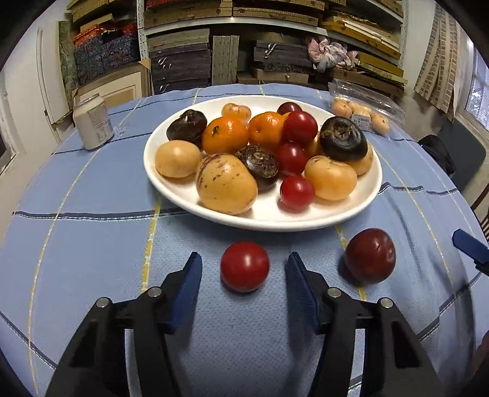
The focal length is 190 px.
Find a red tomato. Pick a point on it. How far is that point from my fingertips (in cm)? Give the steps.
Where the fingertips would meet: at (245, 256), depth ≈ 13.1 cm
Red tomato: at (245, 265), depth ≈ 10.2 cm
Forward = object depth - fingertip depth = 10.2 - 13.1 = -2.9 cm
Right of the fingertips ≈ 0.0 cm
Down from the fingertips ≈ -0.3 cm
Distance = √(forward² + right² + down²) = √((-2.9)² + 0.0² + (-0.3)²) = 2.9 cm
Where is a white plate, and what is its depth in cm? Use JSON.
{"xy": [265, 215], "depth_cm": 14.6}
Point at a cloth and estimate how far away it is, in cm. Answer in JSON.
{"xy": [99, 258], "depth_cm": 12.2}
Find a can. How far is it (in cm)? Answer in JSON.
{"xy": [94, 123], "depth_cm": 20.9}
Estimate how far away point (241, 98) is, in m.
0.263
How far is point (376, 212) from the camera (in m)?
0.163
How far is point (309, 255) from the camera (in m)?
0.134
